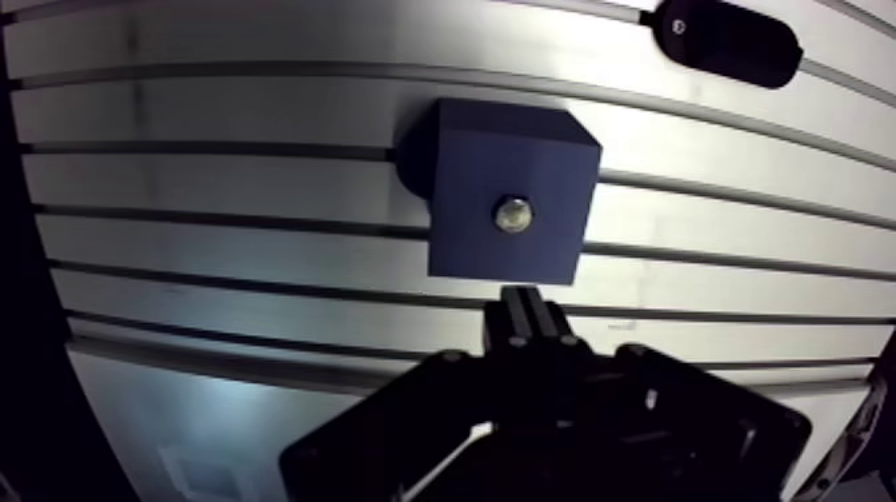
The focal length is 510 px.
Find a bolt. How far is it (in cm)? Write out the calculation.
Pixel: (514, 214)
Opposite edges: (501, 229), (527, 203)
Apparent size = sqrt((527 - 501)^2 + (229 - 203)^2) = 37 px
True size ≈ 1.7 cm
Distance from the camera = focal length * true size / apparent size = 510 * 1.7 / 37 = 23.4 cm
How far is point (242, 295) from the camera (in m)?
0.348
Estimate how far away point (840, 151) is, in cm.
28.1
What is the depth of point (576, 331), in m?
0.356
